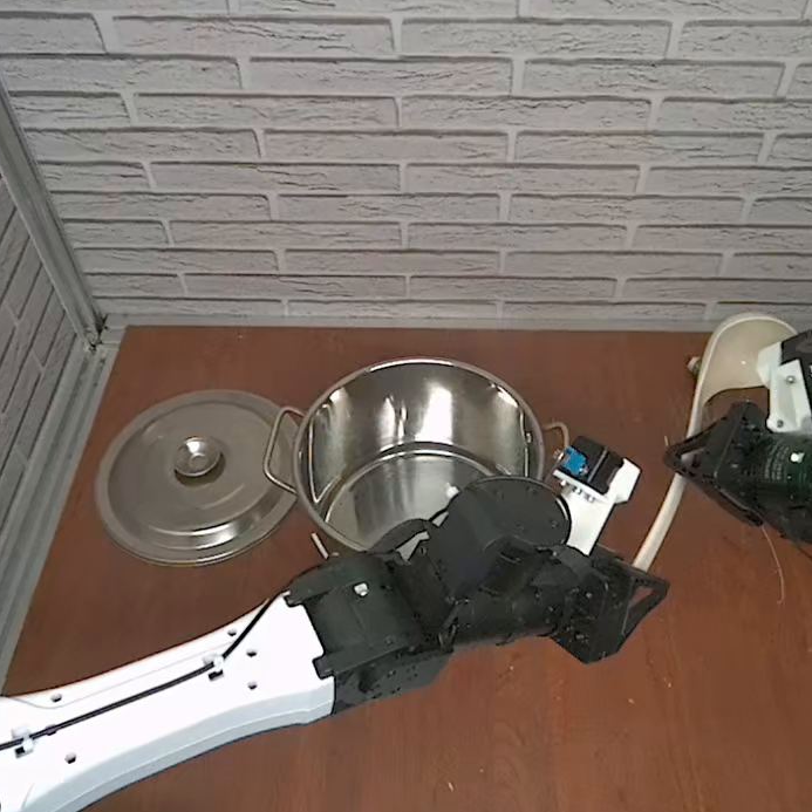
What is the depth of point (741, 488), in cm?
59.6
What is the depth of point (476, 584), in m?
0.508
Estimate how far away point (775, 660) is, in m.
0.923
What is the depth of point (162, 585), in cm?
97.3
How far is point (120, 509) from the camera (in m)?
1.026
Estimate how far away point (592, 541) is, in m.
0.591
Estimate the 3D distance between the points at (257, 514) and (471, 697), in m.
0.339
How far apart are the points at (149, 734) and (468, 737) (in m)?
0.493
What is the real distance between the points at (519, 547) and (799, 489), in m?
0.202
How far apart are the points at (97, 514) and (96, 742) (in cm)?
64.8
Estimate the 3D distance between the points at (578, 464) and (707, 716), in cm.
44.1
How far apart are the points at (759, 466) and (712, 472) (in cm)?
3.5
